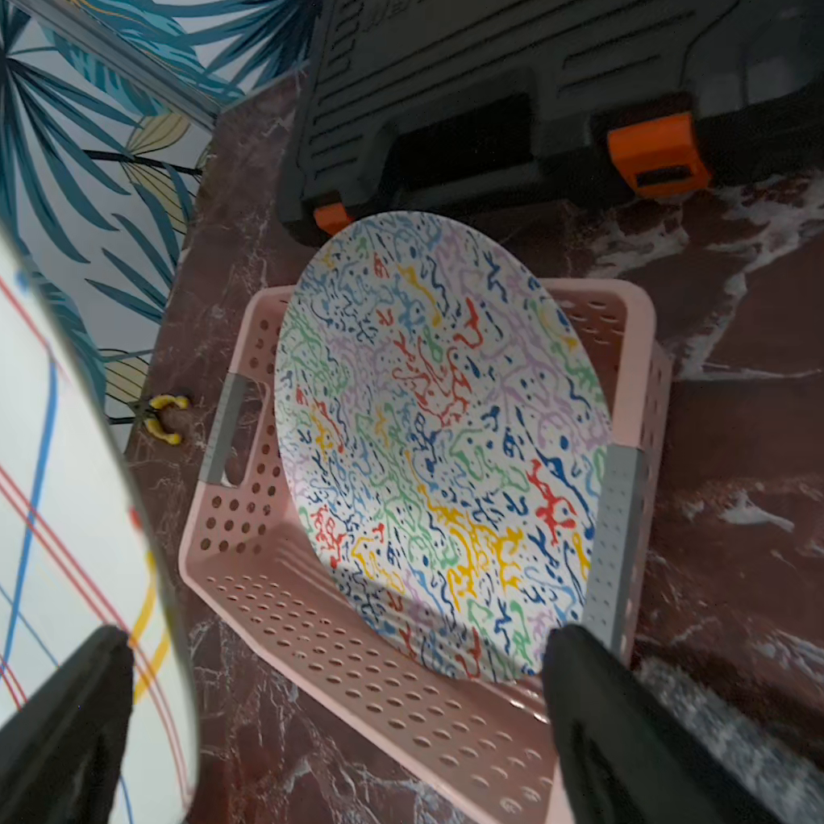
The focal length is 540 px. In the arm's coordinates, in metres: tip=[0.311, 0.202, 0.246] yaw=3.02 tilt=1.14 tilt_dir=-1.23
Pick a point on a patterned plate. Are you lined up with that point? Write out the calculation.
Patterned plate: at (437, 388)
Where the gripper would land if lowered vertically: (698, 653)
Error right in the image: about -0.084 m
Error up in the image: about 0.123 m
Image right, in the arm's axes = (cos(yaw), sin(yaw)) = (cos(3.02), sin(3.02)) = (-0.993, 0.121)
Image up, in the arm's axes = (-sin(yaw), cos(yaw)) = (-0.121, -0.993)
Move = error right * image right + error up * image up = -0.084 * (-0.993, 0.121) + 0.123 * (-0.121, -0.993) = (0.069, -0.132) m
Goal = tip + move = (0.311, 0.202) + (0.069, -0.132) = (0.380, 0.070) m
Distance to move = sqrt(0.069^2 + (-0.132)^2) = 0.149 m
Lined up (within 0.02 m)? 0.149 >= 0.02, so no
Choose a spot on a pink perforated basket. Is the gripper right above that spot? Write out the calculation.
Pink perforated basket: at (464, 730)
Where the gripper would land if lowered vertically: (698, 653)
Error right in the image: about -0.107 m
Error up in the image: about -0.034 m
Image right, in the arm's axes = (cos(yaw), sin(yaw)) = (cos(3.02), sin(3.02)) = (-0.993, 0.121)
Image up, in the arm's axes = (-sin(yaw), cos(yaw)) = (-0.121, -0.993)
Move = error right * image right + error up * image up = -0.107 * (-0.993, 0.121) + (-0.034) * (-0.121, -0.993) = (0.110, 0.021) m
Goal = tip + move = (0.311, 0.202) + (0.110, 0.021) = (0.421, 0.223) m
Distance to move = sqrt(0.110^2 + 0.021^2) = 0.112 m
Lined up (within 0.02 m)? 0.112 >= 0.02, so no
